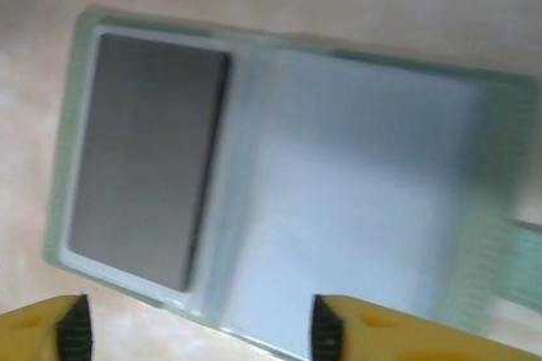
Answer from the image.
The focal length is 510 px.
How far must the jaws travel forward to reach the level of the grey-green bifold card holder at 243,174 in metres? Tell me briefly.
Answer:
About 0.079 meters, forward only.
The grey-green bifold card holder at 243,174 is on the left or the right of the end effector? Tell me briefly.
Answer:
The answer is right.
